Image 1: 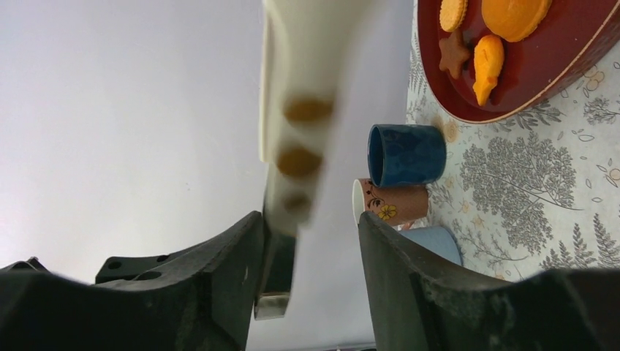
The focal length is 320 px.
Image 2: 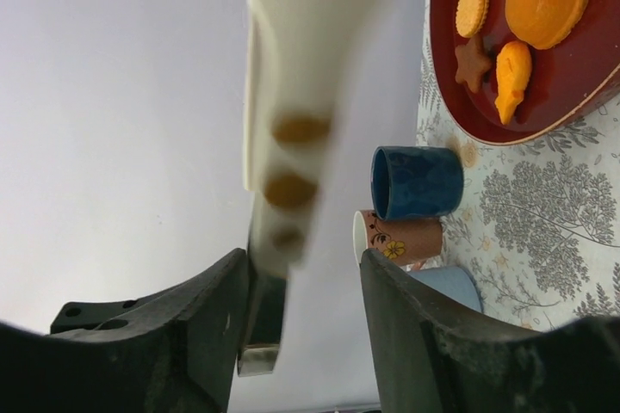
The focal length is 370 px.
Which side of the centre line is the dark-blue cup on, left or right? Right
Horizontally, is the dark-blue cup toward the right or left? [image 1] Right
